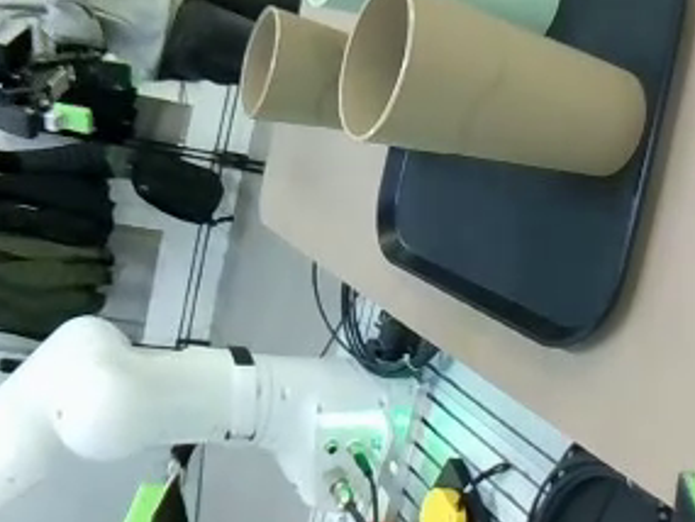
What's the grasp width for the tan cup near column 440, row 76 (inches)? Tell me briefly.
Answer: About 2.8 inches, judging by the image.
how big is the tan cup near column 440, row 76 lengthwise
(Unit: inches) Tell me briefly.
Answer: Best guess, 6.8 inches.
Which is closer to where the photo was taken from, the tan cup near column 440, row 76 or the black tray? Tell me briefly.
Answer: The tan cup is closer to the camera.
